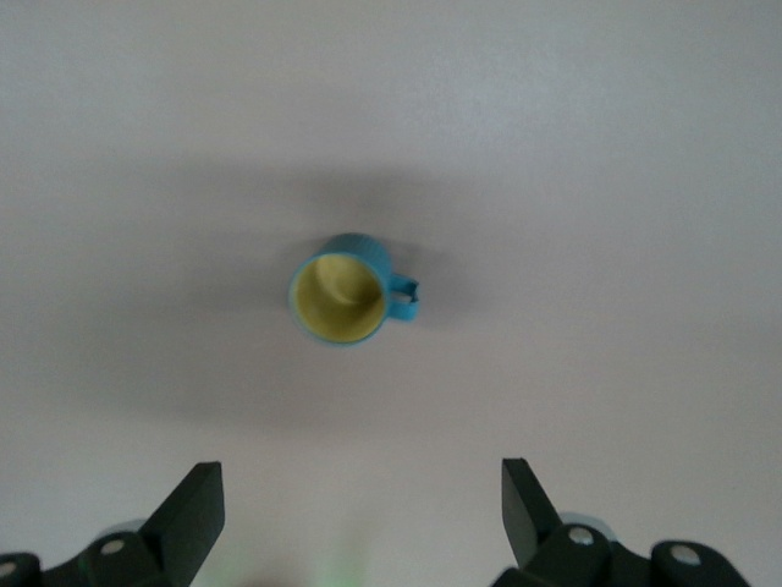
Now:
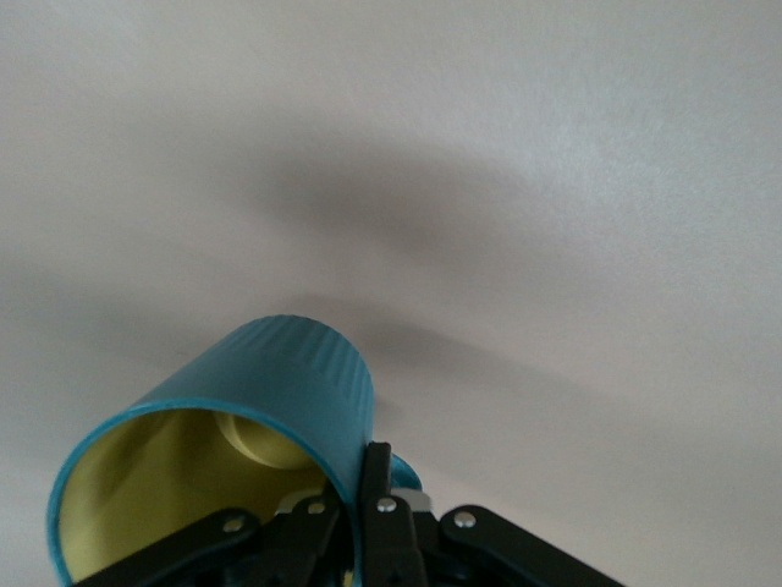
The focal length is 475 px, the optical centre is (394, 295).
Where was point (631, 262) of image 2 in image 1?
[458, 171]
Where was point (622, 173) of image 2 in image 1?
[439, 127]
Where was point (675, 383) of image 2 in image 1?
[501, 230]
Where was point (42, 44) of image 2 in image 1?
[128, 132]
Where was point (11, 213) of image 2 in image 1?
[125, 227]
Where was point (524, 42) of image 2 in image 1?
[373, 74]
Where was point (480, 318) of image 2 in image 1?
[391, 221]
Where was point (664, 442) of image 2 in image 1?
[506, 265]
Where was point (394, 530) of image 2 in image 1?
on the gripper
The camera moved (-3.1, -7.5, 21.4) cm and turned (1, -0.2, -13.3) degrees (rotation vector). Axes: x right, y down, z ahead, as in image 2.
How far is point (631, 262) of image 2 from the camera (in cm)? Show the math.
In image 1: (458, 171)
Lens distortion: small
Corrected for the turn = (458, 171) rotated by (-1, 0.2, 13.3) degrees = (485, 198)
Disparity in x = 485 - 631 = -146 px
Pixels from centre = 485 - 394 = 91 px
Depth = (focal length * move right - pixels from centre * move ahead) / disparity = (475 * (-3.1) - 91 * 21.4) / (-146) = (-1472.5 - 1947.4) / (-146) = -3419.9 / (-146) = 23.4 cm
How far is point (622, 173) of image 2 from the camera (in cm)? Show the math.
In image 1: (439, 127)
Lens distortion: small
Corrected for the turn = (439, 127) rotated by (-1, 0.2, 13.3) degrees = (477, 151)
Disparity in x = 477 - 622 = -145 px
Pixels from centre = 477 - 394 = 83 px
Depth = (focal length * move right - pixels from centre * move ahead) / disparity = (475 * (-3.1) - 83 * 21.4) / (-145) = (-1472.5 - 1776.2) / (-145) = -3248.7 / (-145) = 22.4 cm
